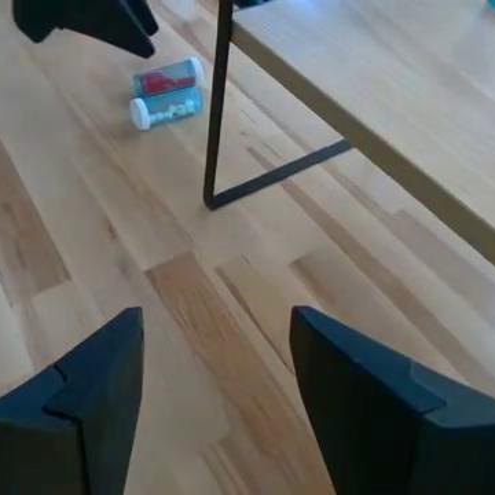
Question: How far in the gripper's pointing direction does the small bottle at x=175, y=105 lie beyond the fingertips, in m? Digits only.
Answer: 0.328

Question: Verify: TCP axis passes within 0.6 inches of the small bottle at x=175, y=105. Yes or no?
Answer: No.

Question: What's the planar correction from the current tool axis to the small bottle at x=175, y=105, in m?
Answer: 0.018 left; 0.035 up

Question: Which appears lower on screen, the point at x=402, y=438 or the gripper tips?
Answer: The point at x=402, y=438.

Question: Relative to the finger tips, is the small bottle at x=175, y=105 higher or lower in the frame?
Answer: Higher.

